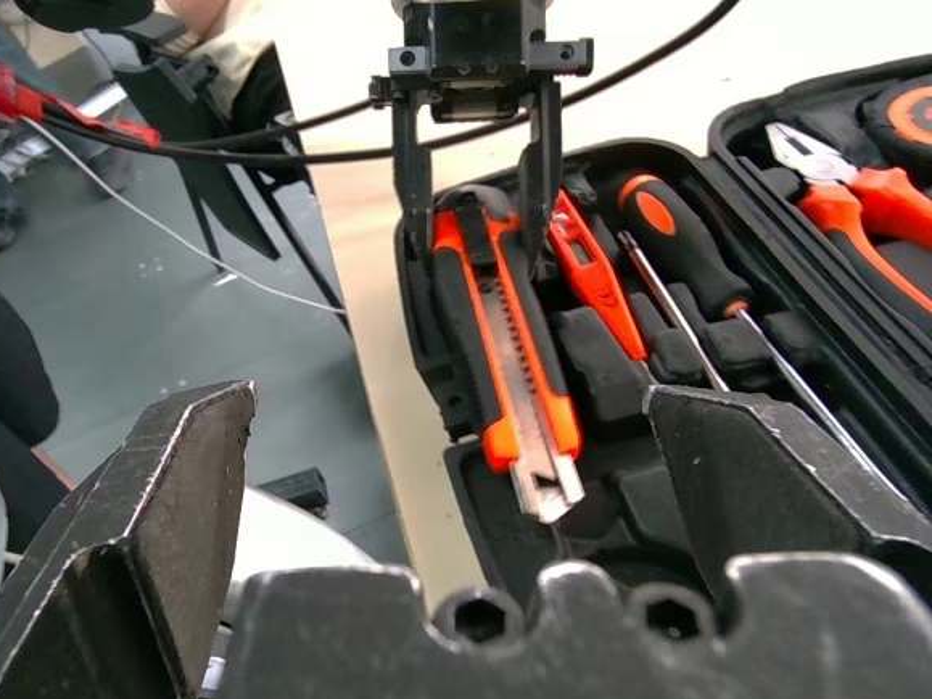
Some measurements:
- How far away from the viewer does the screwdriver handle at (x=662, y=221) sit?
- roughly 26.3 centimetres
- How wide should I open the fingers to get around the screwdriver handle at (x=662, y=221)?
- roughly 2.4 centimetres
